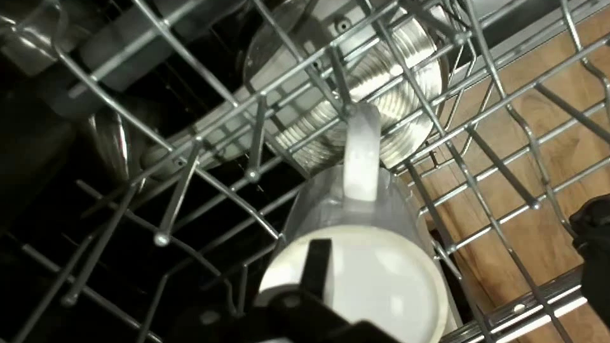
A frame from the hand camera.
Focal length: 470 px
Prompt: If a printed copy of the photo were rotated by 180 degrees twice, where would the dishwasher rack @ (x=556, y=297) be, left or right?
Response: right

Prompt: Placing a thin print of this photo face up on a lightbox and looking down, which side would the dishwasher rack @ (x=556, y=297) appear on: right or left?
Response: right

